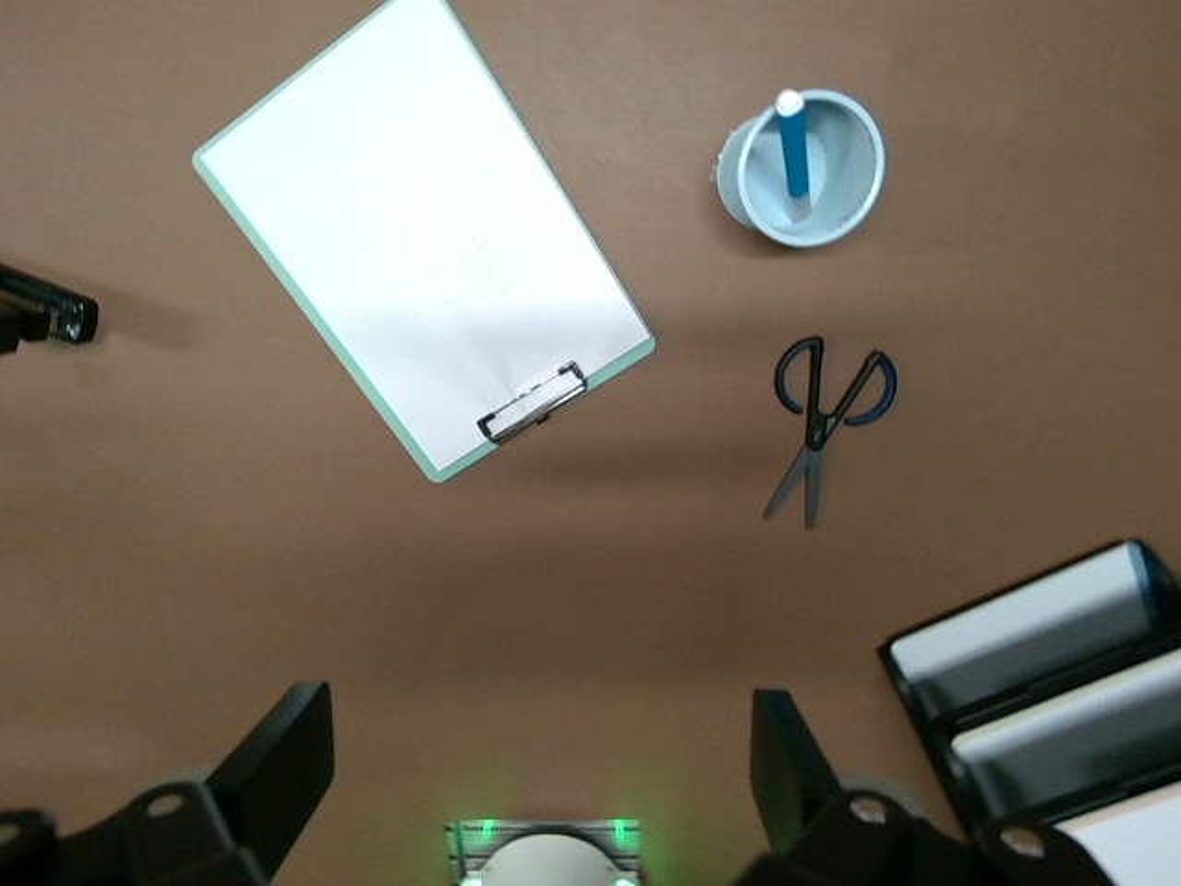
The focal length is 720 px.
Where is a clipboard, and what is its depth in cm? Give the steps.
Position in the image: (388, 183)
Edge pixels: (306, 66), (560, 404)
Size in the image = √((560 - 306)² + (404 - 66)²) = 423 px
Physical size ≈ 30.7 cm
Distance = focal length × physical size / size in the image = 720 × 30.7 / 423 = 52.3 cm
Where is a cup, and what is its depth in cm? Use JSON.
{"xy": [846, 152], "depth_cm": 47.4}
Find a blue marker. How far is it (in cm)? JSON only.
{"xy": [788, 106], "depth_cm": 40.9}
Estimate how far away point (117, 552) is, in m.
0.629
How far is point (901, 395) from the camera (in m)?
0.577
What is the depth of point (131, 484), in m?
0.610
